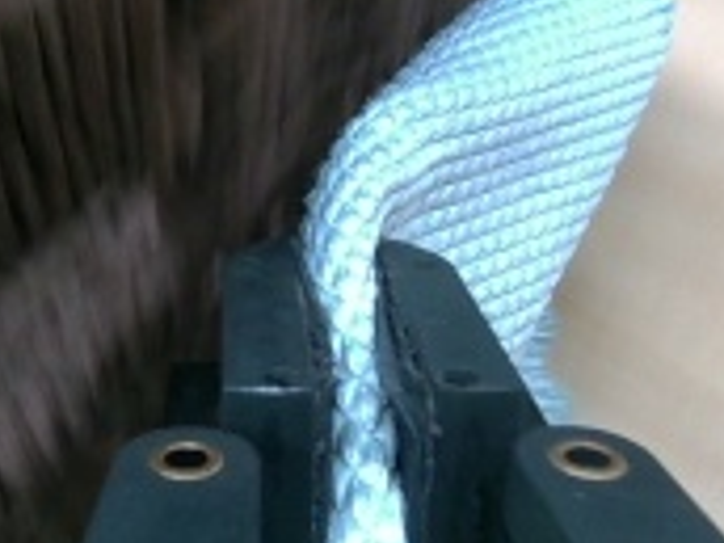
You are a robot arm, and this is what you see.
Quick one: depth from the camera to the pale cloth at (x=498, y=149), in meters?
Close to 0.134 m.
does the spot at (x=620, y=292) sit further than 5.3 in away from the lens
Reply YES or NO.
YES.
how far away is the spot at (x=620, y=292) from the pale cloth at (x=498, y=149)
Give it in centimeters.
Around 7.5 cm, point to point.
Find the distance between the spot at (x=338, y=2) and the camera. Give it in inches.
It's roughly 4.8 in from the lens.
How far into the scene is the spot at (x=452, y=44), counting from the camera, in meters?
I'd say 0.137 m.
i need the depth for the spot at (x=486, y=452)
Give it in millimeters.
80 mm, roughly.
